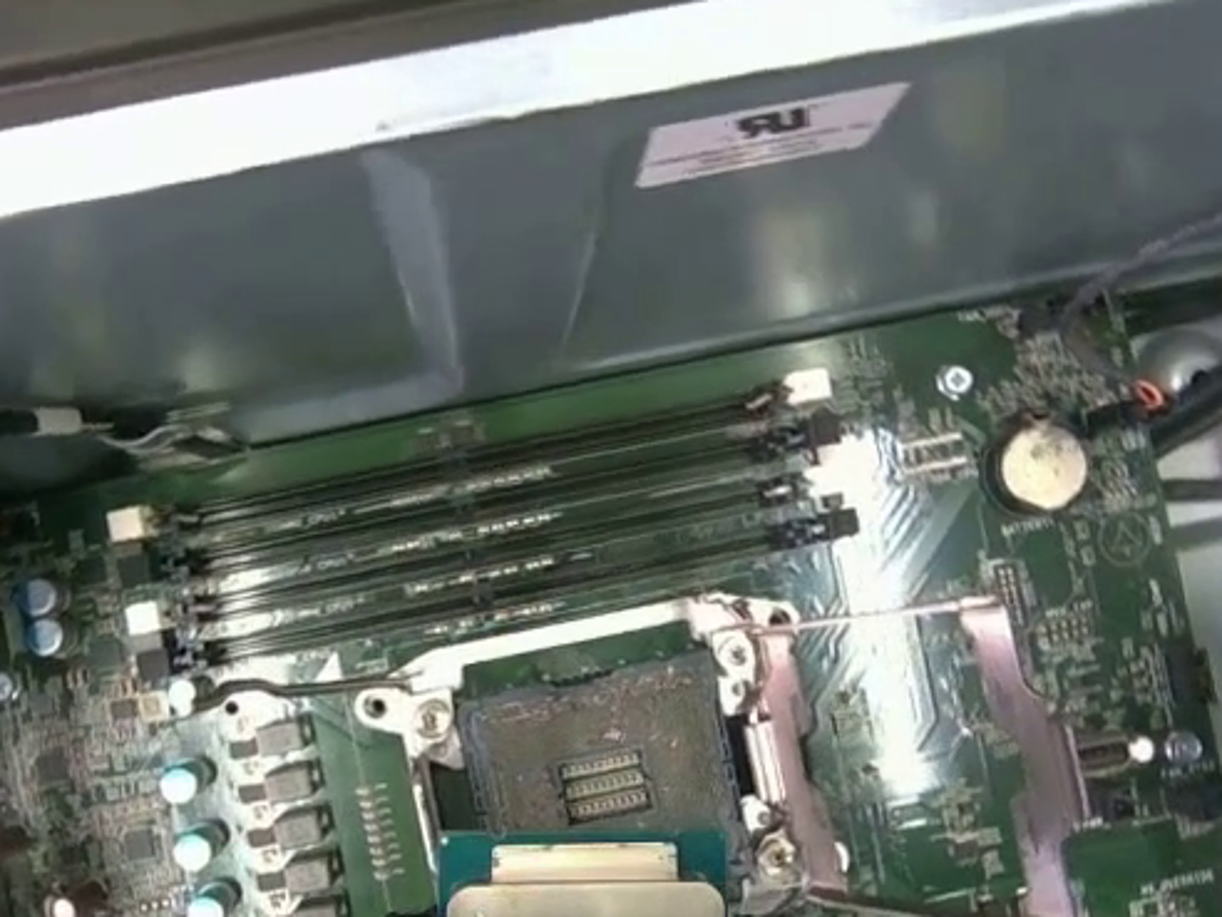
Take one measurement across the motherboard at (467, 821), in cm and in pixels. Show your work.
True size ≈ 28.2 cm
Edges: (5, 899), (1210, 696)
Size in the image = sqrt((1210 - 5)^2 + (899 - 696)^2) = 1222 px
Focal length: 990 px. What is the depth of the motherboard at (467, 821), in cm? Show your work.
Depth = focal length * true size / size in the image = 990 * 28.2 / 1222 = 22.8 cm
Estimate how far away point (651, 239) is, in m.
0.146
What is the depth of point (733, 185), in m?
0.131
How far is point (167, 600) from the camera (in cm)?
21.0
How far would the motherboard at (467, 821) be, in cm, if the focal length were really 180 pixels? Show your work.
Depth = focal length * true size / size in the image = 180 * 28.2 / 1222 = 4.2 cm
